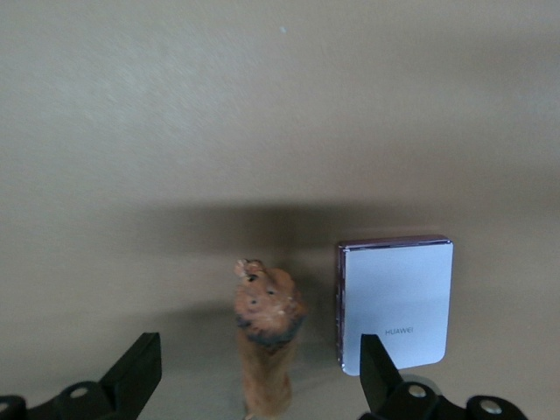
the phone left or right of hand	right
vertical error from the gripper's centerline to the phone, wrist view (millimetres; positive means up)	+10
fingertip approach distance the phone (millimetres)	53
